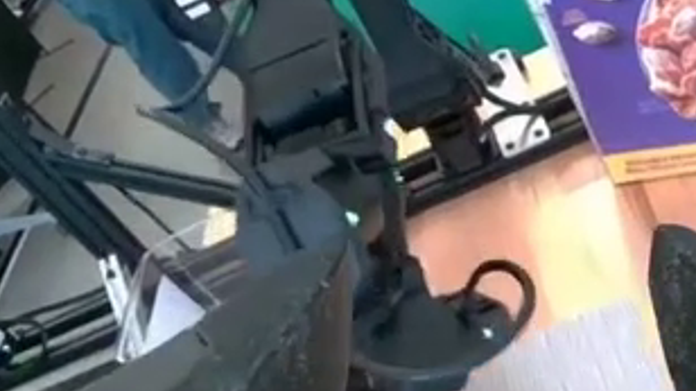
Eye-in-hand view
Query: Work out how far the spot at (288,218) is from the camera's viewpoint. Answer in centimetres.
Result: Close to 35.1cm.
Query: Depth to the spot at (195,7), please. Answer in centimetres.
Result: Roughly 216.6cm from the viewpoint.
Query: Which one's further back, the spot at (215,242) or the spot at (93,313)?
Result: The spot at (93,313) is further.
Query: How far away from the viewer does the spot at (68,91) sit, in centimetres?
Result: The depth is 444.9cm.
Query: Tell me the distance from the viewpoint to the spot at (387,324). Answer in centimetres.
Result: The depth is 41.3cm.
